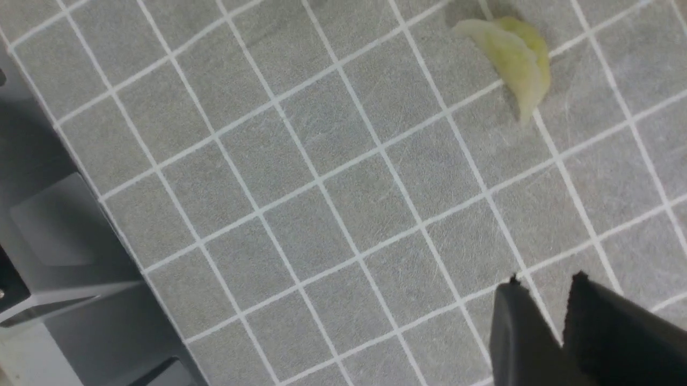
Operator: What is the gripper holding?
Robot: Nothing that can be seen
Operator: Judging by depth only, is the cloth at (520, 59) nearer to the viewer than point (292, 292)? Reply YES or NO.
Robot: YES.
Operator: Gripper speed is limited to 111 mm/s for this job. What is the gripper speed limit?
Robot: The gripper speed limit is 111 mm/s.
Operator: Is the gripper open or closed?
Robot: The gripper looks closed or nearly closed.
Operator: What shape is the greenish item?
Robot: Roughly a curved crescent
